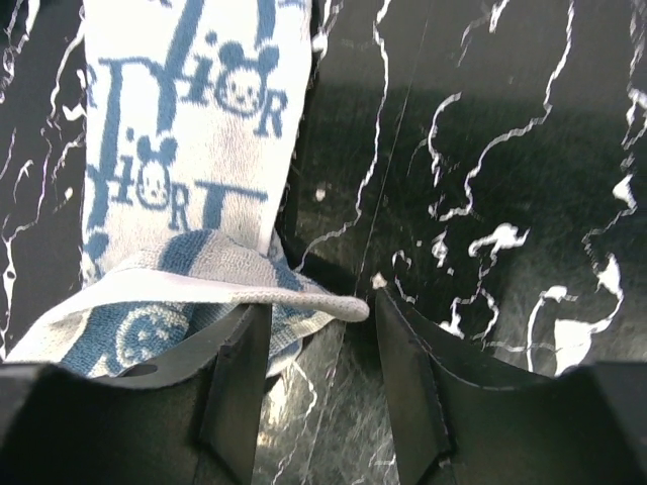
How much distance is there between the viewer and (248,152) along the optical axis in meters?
0.181

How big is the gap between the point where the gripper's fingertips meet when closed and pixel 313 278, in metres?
0.038

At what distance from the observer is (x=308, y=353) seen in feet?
0.608

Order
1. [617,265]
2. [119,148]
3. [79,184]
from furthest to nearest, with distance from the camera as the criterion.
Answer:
[79,184], [119,148], [617,265]

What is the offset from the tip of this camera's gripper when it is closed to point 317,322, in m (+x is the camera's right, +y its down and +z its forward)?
(-0.002, 0.014, 0.026)

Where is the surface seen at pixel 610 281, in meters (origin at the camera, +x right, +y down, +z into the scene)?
(0.110, 0.013, 0.152)

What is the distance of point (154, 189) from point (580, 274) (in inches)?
7.74

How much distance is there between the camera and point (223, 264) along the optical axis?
14.9 cm

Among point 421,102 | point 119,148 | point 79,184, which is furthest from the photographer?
point 79,184

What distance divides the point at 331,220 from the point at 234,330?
0.095 meters

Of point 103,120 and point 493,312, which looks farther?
point 103,120

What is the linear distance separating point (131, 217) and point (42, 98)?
0.365ft

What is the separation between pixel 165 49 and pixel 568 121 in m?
0.186

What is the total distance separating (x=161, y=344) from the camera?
0.138 meters

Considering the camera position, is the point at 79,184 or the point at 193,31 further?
the point at 79,184

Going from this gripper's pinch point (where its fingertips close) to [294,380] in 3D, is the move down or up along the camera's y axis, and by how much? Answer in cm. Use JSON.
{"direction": "down", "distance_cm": 4.4}

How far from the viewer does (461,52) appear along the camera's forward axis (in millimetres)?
172

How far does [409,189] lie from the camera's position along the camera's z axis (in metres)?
0.176

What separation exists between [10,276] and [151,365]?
0.749 feet

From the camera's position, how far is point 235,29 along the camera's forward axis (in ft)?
0.626

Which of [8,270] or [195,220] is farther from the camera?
[8,270]

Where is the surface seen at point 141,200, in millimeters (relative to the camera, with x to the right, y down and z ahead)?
(-96, -24, 203)

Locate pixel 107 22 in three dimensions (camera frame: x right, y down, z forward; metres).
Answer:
(-0.113, -0.115, 0.201)

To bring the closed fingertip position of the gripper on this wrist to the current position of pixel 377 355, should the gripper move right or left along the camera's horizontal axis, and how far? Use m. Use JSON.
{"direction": "right", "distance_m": 0.024}

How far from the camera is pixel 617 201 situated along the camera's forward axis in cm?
15.3

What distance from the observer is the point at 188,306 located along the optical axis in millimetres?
145

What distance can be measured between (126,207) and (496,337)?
0.188m
